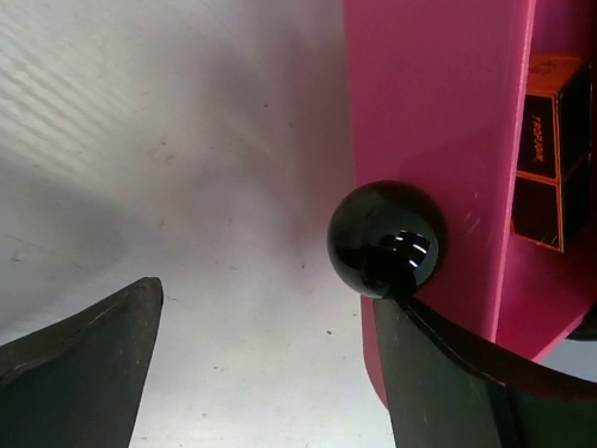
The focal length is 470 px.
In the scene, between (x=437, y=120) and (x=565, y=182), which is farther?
(x=565, y=182)

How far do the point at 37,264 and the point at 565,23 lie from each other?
0.203 meters

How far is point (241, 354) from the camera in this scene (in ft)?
0.692

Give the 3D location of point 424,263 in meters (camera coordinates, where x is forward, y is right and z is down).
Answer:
(0.122, 0.033, 0.010)

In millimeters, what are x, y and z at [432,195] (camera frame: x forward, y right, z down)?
(124, 35, -7)

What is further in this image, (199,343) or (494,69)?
(199,343)

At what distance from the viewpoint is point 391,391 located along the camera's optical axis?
4.95 inches

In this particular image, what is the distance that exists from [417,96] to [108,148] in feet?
0.306

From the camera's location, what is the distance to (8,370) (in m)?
0.074

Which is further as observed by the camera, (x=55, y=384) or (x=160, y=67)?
(x=160, y=67)

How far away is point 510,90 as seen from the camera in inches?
3.85

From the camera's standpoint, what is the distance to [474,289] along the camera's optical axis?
12.4cm

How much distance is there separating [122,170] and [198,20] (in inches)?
2.19

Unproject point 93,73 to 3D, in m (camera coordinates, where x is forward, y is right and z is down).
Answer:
(0.136, -0.060, -0.044)

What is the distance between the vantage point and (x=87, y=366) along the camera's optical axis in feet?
0.306

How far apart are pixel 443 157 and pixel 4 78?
11.5cm

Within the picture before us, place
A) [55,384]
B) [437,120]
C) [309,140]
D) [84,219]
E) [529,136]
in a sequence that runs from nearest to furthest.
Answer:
[55,384]
[437,120]
[84,219]
[529,136]
[309,140]

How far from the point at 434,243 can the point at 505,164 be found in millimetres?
27

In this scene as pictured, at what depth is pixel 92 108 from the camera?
138 millimetres

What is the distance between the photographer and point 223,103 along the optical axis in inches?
6.71

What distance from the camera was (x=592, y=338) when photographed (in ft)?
0.683

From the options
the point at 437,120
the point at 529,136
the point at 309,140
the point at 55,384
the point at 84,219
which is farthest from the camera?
the point at 309,140
